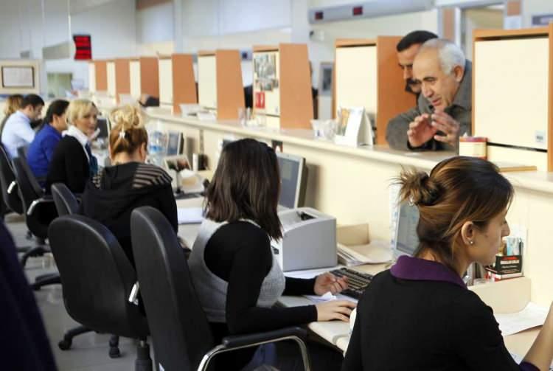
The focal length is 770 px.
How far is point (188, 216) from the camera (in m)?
3.83
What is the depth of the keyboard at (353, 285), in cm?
255.5
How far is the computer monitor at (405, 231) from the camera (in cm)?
259.4
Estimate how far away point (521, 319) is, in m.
2.09
